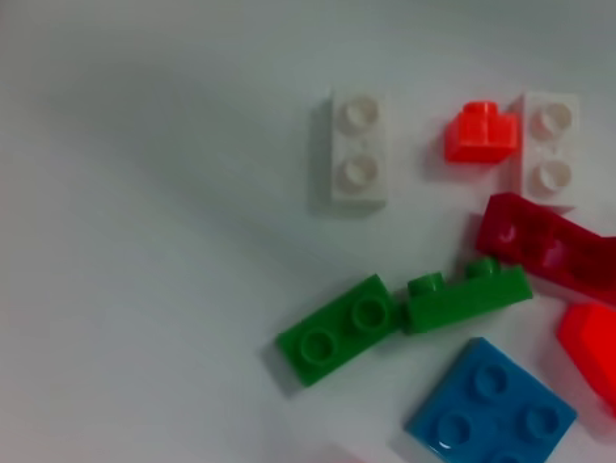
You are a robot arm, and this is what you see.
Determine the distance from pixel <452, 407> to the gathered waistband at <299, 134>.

I don't see any gathered waistband in this image.

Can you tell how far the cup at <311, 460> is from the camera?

I can't spot any cup.

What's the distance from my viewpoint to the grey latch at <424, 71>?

No grey latch in view, so I can't say.

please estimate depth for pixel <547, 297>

The camera is separated from pixel <547, 297> by 217 mm.

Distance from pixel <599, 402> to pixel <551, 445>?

The distance separating pixel <551, 445> and pixel <599, 402> is roughly 22 mm.

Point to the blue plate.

<490, 424>

